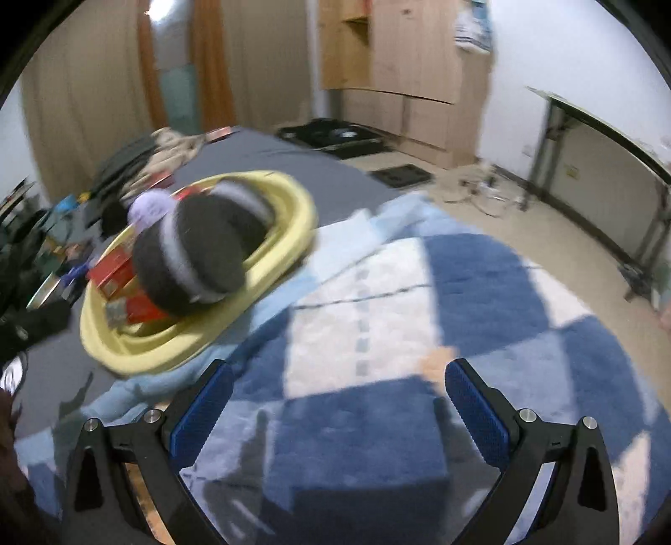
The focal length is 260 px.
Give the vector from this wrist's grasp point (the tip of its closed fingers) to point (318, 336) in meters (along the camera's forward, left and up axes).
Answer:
(0.044, 0.014, 0.003)

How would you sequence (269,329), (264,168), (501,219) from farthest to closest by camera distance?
1. (501,219)
2. (264,168)
3. (269,329)

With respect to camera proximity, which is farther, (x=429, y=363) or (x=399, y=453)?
(x=429, y=363)

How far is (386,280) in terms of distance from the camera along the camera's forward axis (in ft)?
0.650

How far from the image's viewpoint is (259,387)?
151 mm

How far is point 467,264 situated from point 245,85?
1.932m

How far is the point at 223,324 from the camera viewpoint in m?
0.165

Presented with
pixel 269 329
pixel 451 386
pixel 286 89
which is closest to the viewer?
pixel 451 386

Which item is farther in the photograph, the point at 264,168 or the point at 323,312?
the point at 264,168

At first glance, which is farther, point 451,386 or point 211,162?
point 211,162

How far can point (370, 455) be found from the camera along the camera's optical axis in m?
0.117

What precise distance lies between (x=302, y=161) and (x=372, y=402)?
0.384 m

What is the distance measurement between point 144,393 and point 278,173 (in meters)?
0.264

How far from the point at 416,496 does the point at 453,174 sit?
5.798 ft

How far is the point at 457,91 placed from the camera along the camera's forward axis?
3.644ft

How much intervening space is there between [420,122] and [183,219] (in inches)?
71.23

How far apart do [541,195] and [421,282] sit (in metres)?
1.869

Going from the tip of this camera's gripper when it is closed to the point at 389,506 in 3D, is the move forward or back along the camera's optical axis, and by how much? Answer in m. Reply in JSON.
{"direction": "back", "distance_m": 0.034}

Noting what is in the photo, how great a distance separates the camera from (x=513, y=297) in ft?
0.557

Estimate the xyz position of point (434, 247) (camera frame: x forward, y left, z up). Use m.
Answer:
(0.216, -0.086, 0.034)

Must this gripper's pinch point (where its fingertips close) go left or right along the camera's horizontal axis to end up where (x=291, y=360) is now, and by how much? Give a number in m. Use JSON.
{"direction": "left", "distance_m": 0.031}

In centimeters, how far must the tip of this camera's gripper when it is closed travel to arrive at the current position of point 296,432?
5.2

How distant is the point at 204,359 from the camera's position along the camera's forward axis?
0.159 meters

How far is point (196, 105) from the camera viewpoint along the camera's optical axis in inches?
48.98

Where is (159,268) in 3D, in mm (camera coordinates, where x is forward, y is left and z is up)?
(121, 100, 11)

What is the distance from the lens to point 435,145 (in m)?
1.455

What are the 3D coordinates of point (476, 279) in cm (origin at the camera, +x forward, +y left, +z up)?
(18.7, -11.2, 0.6)
